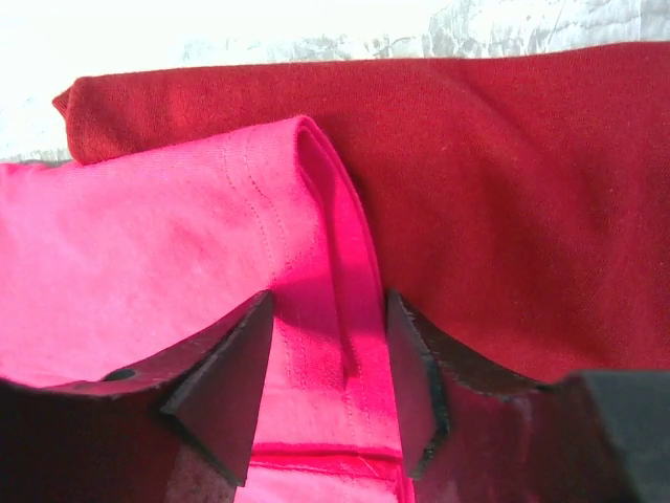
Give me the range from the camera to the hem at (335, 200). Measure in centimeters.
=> Looks like 13.0 cm.
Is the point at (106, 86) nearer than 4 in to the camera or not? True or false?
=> False
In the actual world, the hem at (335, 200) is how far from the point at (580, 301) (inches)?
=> 3.4 in or so.
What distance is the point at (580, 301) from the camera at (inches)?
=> About 5.2 in.
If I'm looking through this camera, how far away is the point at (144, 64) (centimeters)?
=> It's about 15.8 cm away.
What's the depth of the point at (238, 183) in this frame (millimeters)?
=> Around 117 mm.
